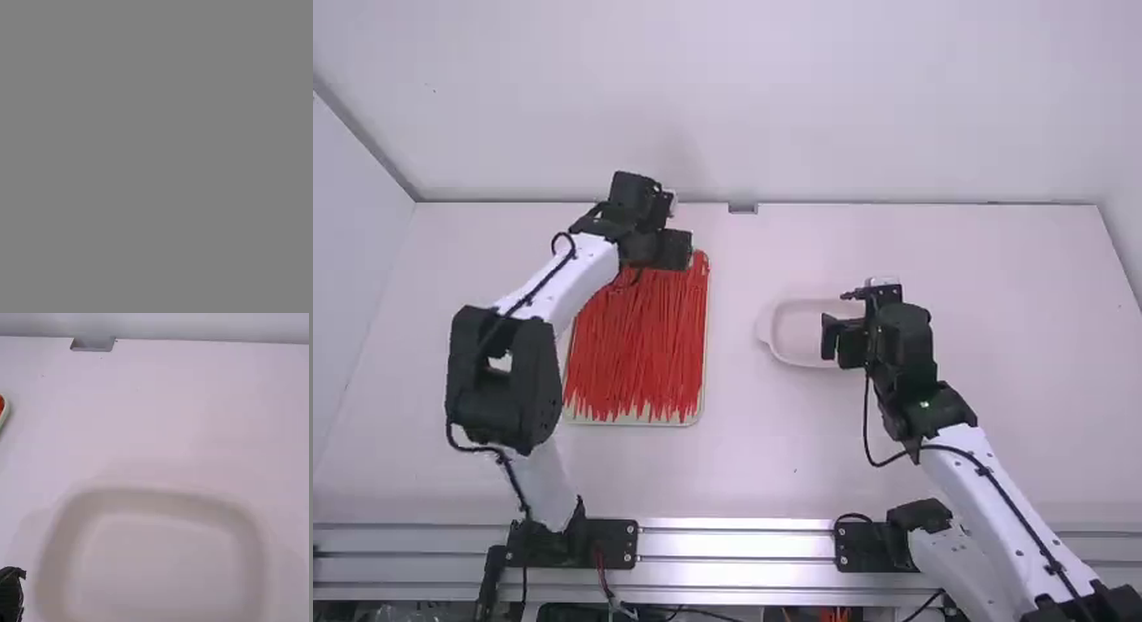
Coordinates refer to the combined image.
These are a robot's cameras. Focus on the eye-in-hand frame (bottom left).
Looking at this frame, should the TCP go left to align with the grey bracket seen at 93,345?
Yes
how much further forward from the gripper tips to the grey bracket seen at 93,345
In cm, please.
42.8 cm.
